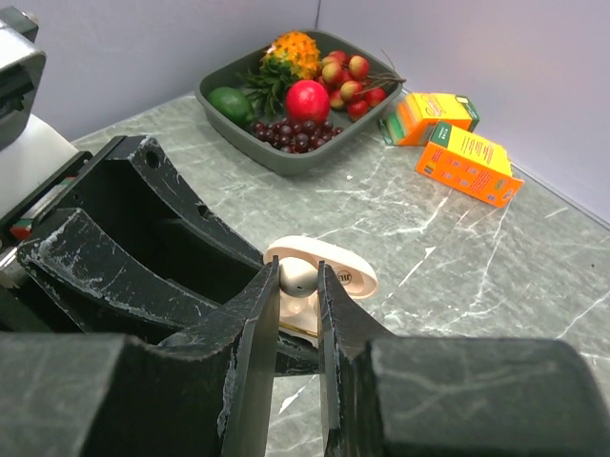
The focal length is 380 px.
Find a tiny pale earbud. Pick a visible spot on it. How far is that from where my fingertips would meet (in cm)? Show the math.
Where the fingertips would meet: pixel (298, 272), depth ≈ 14.9 cm
Tiny pale earbud: pixel (297, 273), depth ≈ 15.0 cm
Ahead = object depth − fingertip depth = 15.0 − 14.9 = 0.1 cm
Right of the fingertips ≈ 0.0 cm
Down from the fingertips ≈ 0.1 cm
Straight-line distance = √(ahead² + right² + down²) = √(0.1² + 0.0² + 0.1²) = 0.1 cm
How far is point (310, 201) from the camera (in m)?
0.587
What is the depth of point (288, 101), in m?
0.634
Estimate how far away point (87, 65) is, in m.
0.557
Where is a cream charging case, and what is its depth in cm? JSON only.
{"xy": [355, 273], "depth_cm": 17.3}
